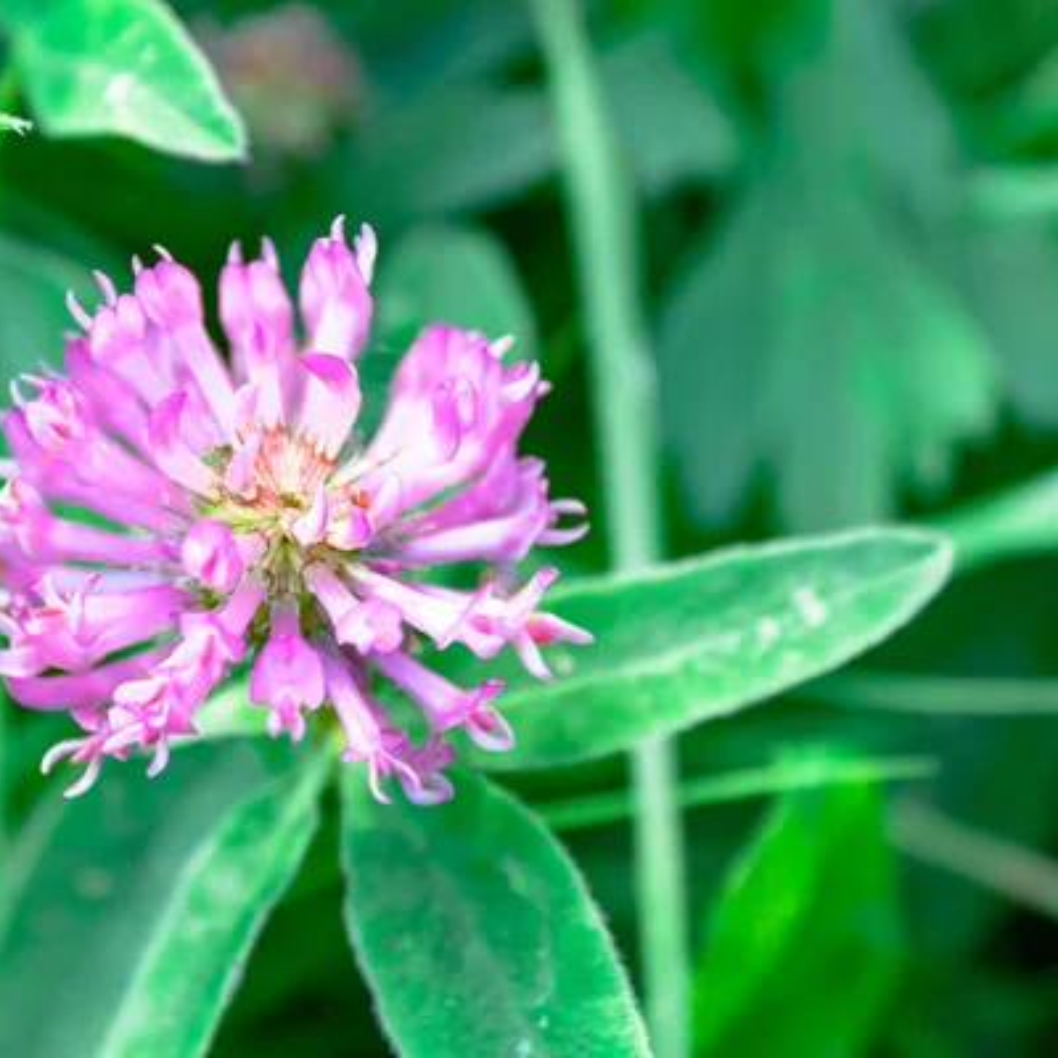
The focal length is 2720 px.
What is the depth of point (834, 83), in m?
0.201
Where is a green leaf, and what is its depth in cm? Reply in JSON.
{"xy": [707, 641], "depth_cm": 13.4}
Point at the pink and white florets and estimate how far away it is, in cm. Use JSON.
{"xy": [263, 522], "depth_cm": 13.1}
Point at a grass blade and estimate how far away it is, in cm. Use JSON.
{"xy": [741, 789], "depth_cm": 15.1}
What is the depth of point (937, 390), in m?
0.193
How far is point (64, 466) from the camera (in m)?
0.129
